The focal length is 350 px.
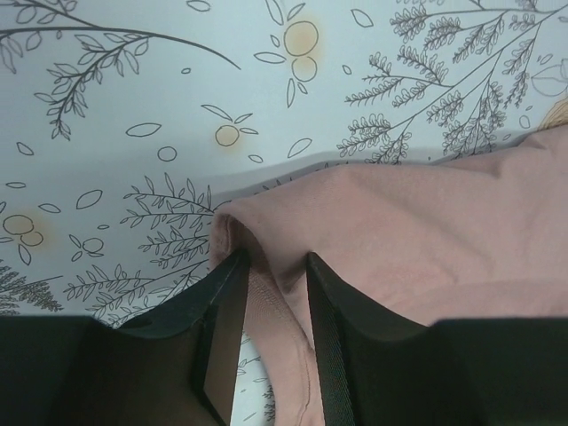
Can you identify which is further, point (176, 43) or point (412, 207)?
point (412, 207)

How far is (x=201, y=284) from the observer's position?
0.337 ft

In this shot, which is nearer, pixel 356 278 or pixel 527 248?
pixel 356 278

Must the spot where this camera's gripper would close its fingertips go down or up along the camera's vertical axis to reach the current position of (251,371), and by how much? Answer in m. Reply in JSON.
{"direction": "down", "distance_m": 0.067}

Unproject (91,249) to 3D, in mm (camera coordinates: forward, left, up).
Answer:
(131, 70, -13)

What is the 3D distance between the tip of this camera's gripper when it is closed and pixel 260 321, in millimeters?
40

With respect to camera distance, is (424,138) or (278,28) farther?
(424,138)

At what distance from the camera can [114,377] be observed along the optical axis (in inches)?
1.45

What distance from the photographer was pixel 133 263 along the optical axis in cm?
13.9

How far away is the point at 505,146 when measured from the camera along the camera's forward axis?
0.173 meters

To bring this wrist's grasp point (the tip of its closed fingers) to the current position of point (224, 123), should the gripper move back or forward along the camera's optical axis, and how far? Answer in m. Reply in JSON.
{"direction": "back", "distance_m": 0.024}

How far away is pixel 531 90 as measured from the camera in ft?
0.531

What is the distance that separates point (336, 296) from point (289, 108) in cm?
7.3

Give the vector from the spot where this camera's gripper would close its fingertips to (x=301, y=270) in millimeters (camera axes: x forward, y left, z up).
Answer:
(6, -12, -6)

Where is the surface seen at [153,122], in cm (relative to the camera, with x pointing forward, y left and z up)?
(11.8, 4.2, 3.2)

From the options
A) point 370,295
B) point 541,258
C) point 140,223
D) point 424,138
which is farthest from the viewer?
point 541,258

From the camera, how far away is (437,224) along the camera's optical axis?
170 millimetres

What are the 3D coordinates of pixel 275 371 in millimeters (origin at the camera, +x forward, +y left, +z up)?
(188, 1, -84)

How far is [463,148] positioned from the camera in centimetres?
16.5

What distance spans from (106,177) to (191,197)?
0.099ft

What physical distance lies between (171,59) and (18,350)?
10.1 cm

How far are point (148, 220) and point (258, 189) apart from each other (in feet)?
0.146

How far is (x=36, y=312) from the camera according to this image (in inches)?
5.36

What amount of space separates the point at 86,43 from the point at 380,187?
0.119 m

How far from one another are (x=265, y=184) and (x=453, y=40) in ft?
0.312

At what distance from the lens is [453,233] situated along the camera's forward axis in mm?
176

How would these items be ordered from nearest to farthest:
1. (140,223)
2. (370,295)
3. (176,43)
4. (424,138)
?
1. (176,43)
2. (140,223)
3. (424,138)
4. (370,295)
